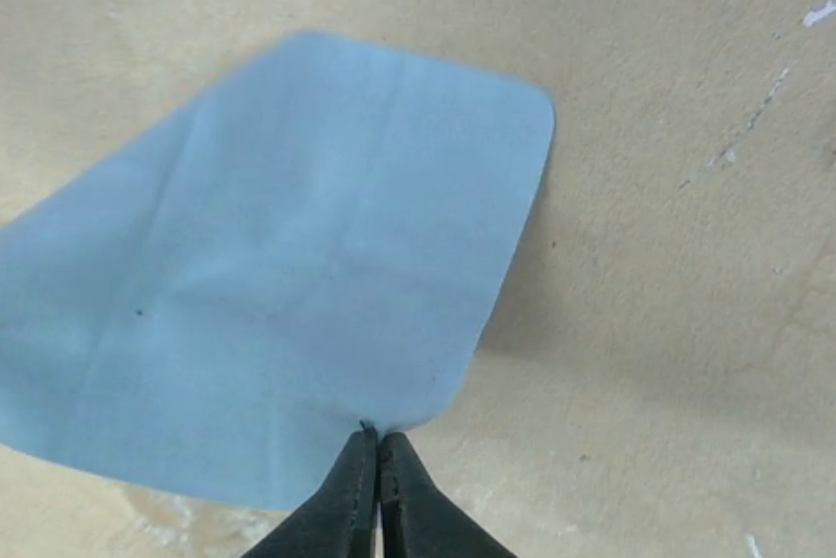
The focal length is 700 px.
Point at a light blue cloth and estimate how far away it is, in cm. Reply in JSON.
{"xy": [247, 204], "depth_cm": 20.2}
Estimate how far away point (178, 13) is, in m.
0.20
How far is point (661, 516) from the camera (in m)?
0.20
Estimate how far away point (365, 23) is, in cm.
19.1
